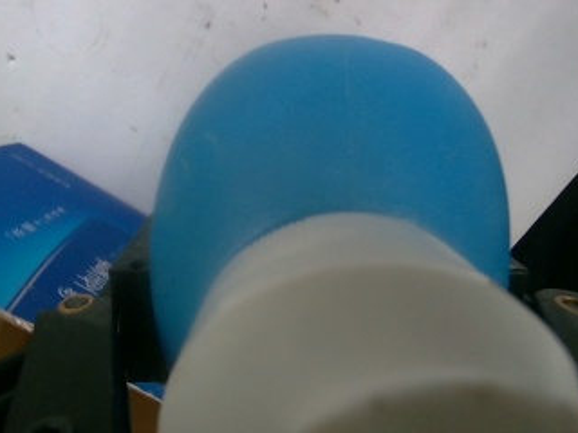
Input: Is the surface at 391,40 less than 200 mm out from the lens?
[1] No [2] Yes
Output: 1
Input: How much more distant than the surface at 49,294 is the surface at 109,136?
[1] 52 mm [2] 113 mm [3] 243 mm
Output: 2
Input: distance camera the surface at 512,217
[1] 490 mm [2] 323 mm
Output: 2
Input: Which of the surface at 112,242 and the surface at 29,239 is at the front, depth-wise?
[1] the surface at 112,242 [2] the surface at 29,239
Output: 2
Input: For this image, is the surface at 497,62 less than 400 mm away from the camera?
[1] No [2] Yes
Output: 2
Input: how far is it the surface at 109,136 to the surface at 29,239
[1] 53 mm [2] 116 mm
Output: 2
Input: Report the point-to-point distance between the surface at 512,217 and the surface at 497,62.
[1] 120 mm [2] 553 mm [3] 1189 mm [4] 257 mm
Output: 1
